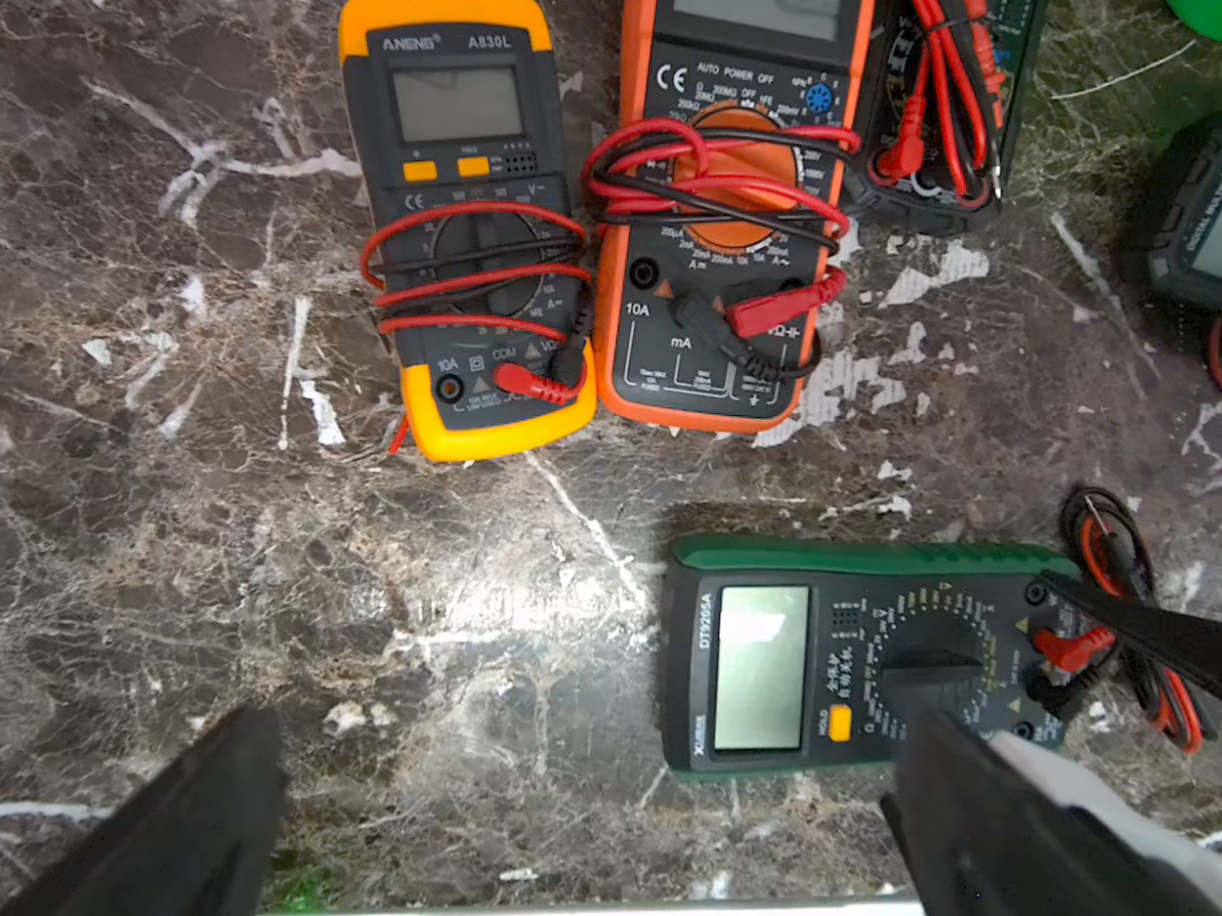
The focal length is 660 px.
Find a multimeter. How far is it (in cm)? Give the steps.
Pixel: (827, 641)
Opposite edges: (664, 653), (1039, 666)
Size in pixels = √((1039 - 664)² + (666 - 653)²) = 375 px
Physical size ≈ 15.0 cm
Distance from the camera = focal length × physical size / size in pixels = 660 × 15.0 / 375 = 26.4 cm
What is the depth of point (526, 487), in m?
0.264
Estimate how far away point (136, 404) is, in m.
0.247
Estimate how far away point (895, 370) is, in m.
0.273
